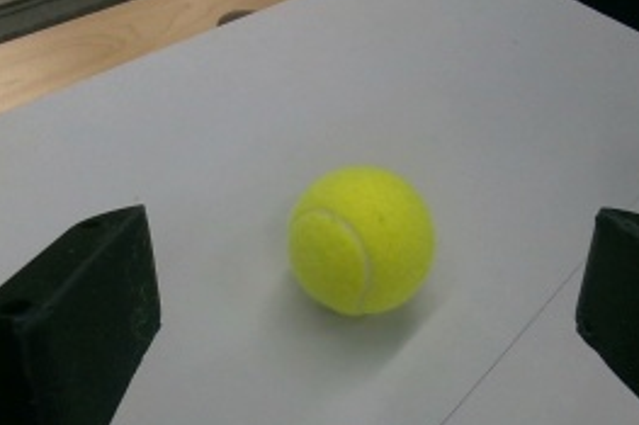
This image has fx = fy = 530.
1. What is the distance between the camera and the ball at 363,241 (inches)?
8.3
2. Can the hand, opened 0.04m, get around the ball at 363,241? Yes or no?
No
